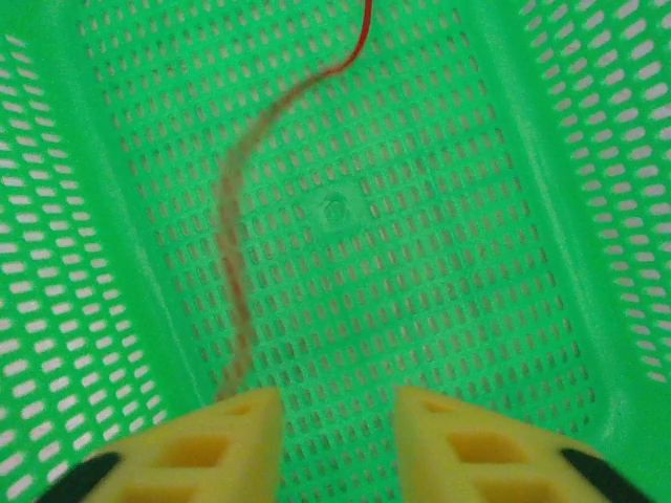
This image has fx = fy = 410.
1. Give the horizontal offset in the image from the fingertips to the green basket seen at x=62, y=262. Reply in plain English.
103 millimeters to the left to line up with the green basket seen at x=62, y=262.
2. how far forward along the approach axis is the green basket seen at x=62, y=262 relative to the finger tips
Tell me briefly.
About 68 millimeters along the axis.
3. Up or down from the gripper's aim in the wrist cam: how far to the green basket seen at x=62, y=262? Tell me briefly.
About 1 millimeter up.
